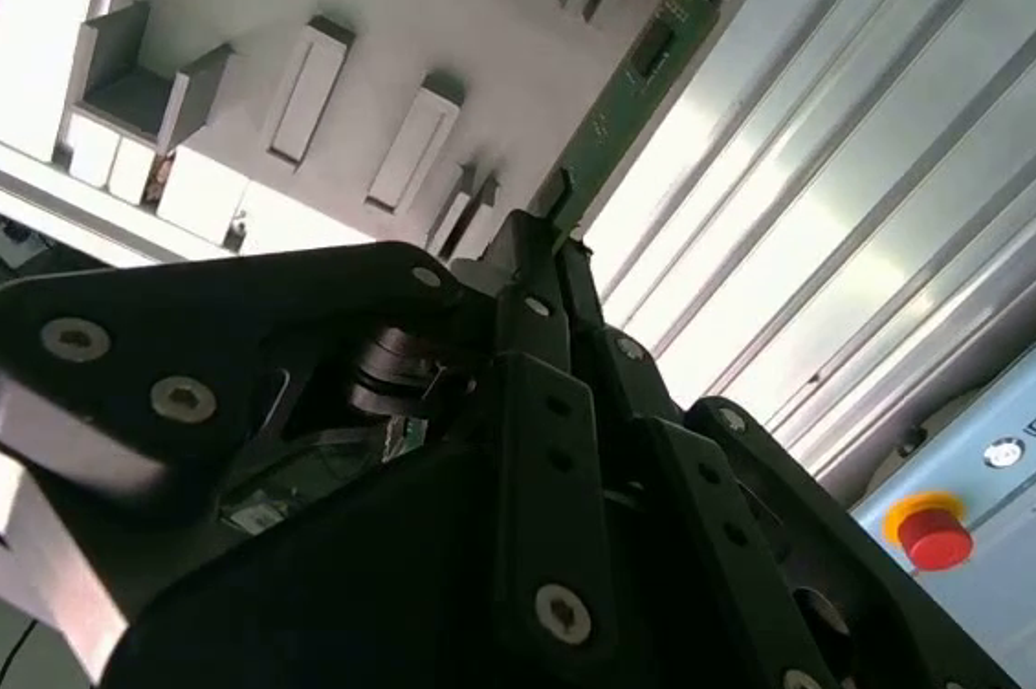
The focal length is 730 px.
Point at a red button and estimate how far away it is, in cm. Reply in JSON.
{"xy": [936, 541], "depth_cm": 32.9}
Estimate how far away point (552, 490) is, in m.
0.077
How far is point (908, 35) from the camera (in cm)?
27.4
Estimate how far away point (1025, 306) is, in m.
0.330
